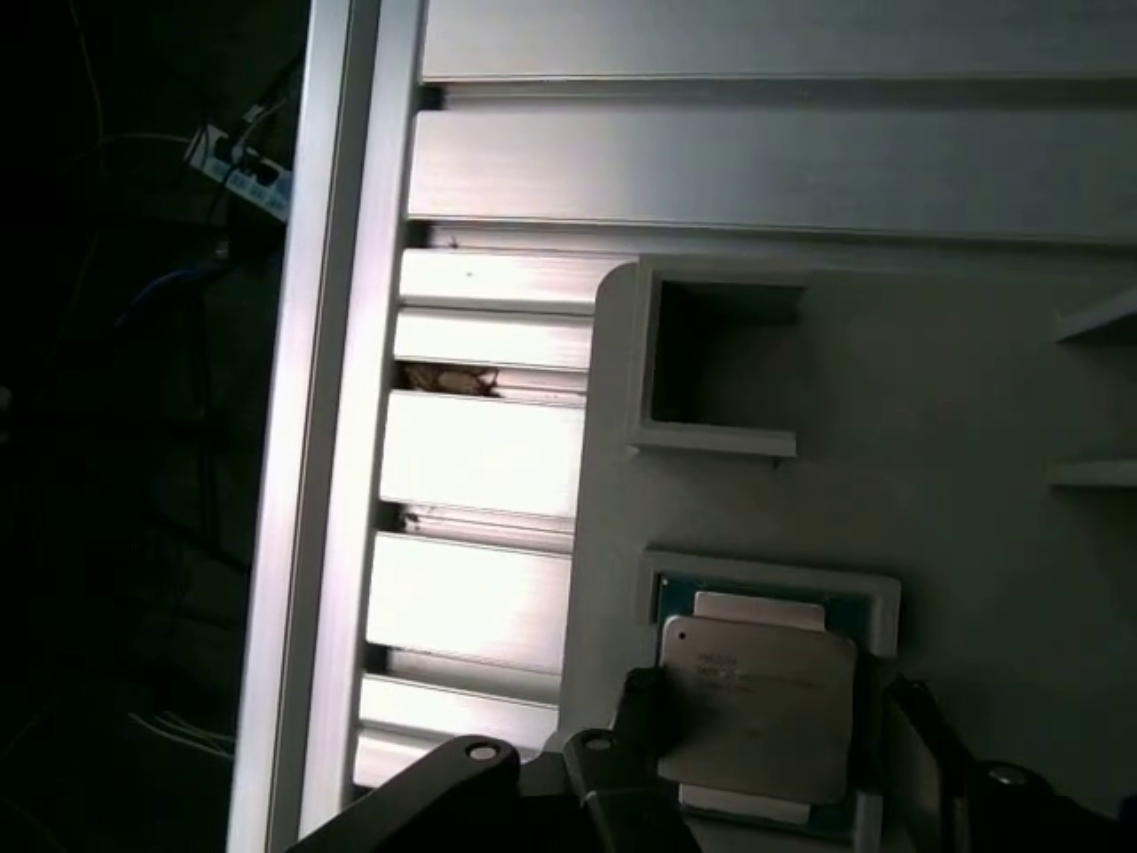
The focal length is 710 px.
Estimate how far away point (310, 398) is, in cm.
19.2
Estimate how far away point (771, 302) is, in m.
0.15
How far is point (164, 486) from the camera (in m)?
1.02
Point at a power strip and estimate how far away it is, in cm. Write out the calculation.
Position in the image: (270, 196)
Edge pixels: (233, 190), (256, 151)
Size in the image = √((256 − 233)² + (190 − 151)²) = 45 px
Actual size ≈ 6.2 cm
Distance from the camera = focal length × actual size ÷ size in the image = 710 × 6.2 ÷ 45 = 97.8 cm
